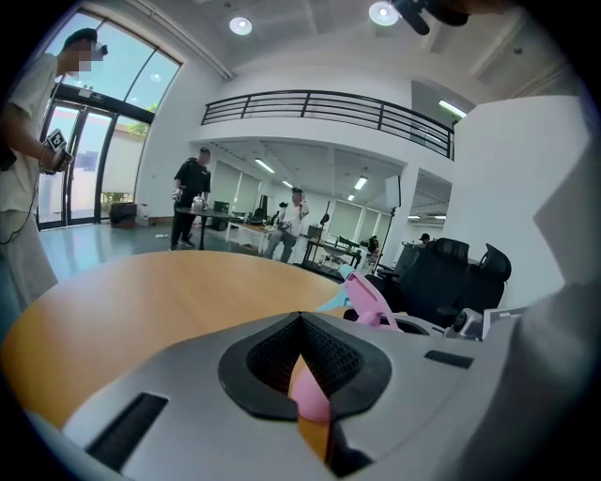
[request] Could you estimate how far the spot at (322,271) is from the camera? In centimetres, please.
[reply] ~281 centimetres
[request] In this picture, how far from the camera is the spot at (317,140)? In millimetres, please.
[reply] ~2314 millimetres
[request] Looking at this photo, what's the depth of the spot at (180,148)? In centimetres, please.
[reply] ~286 centimetres
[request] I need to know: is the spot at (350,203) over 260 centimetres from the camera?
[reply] yes
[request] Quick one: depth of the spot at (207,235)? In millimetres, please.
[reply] ~3632 millimetres
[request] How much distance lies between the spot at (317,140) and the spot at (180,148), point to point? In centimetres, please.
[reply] ~382 centimetres
